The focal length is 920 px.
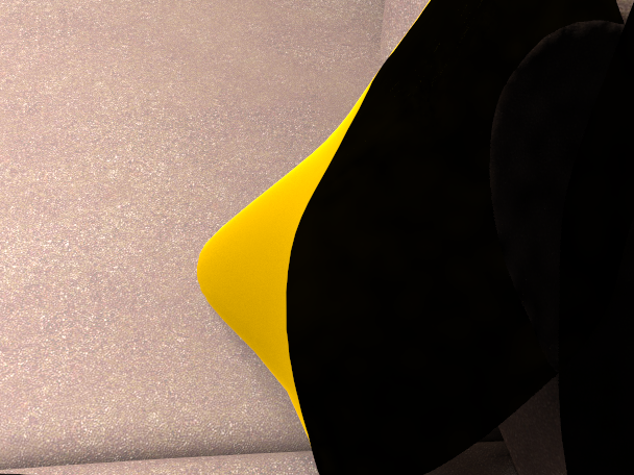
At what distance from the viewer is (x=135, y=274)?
1031 millimetres

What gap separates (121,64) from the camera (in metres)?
1.27

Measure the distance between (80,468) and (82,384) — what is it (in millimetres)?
88

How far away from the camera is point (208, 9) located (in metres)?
1.42

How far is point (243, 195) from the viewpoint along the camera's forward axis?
1.15m

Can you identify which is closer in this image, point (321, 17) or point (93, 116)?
point (93, 116)

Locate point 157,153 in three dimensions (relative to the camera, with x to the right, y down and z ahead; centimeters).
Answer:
(-20, -10, 116)

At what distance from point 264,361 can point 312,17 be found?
720 millimetres

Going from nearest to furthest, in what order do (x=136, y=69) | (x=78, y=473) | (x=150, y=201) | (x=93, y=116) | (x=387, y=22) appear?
(x=78, y=473)
(x=150, y=201)
(x=93, y=116)
(x=136, y=69)
(x=387, y=22)

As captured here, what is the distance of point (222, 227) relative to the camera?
106cm

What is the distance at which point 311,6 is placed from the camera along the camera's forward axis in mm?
1507

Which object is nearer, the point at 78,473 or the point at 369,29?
the point at 78,473

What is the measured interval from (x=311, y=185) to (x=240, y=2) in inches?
26.4

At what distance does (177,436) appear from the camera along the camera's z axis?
931 millimetres

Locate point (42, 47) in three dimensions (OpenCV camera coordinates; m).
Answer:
(-0.38, -0.26, 1.27)

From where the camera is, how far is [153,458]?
0.93 m

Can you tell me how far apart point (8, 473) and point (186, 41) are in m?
0.70

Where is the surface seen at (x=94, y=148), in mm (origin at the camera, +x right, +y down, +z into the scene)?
(-275, -110, 1143)

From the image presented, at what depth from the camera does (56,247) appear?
103cm

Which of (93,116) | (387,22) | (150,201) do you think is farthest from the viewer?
(387,22)

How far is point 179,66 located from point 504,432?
674 millimetres

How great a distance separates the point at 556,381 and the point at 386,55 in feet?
2.34

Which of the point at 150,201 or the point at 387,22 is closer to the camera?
the point at 150,201
